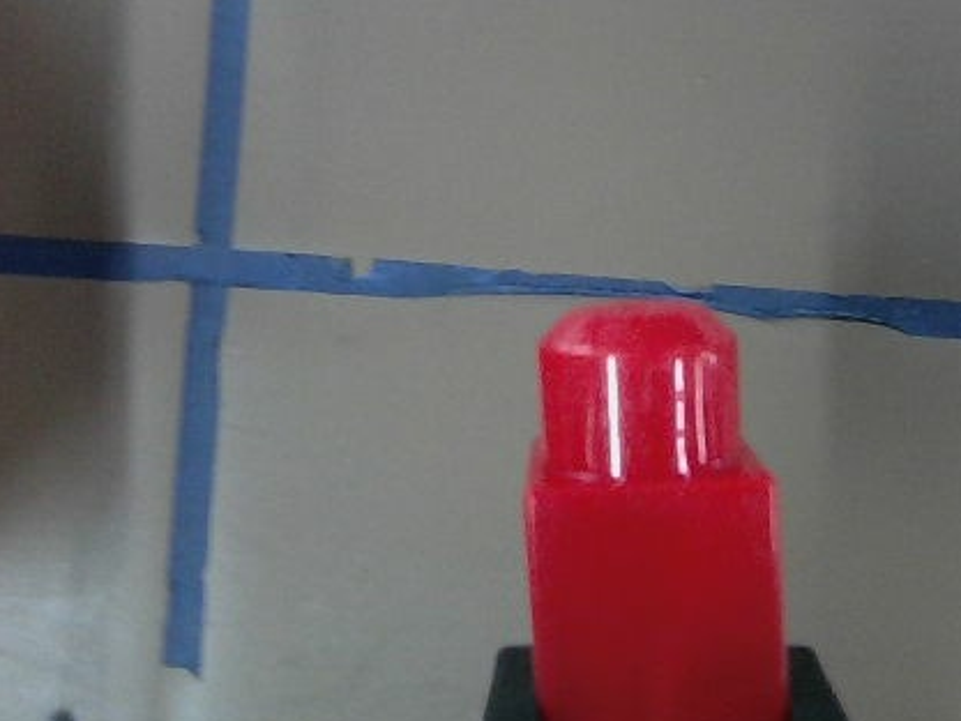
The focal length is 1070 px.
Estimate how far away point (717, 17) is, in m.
0.284
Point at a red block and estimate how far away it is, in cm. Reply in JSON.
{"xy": [651, 503], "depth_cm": 12.8}
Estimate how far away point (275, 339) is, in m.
0.278
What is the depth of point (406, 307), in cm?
28.0
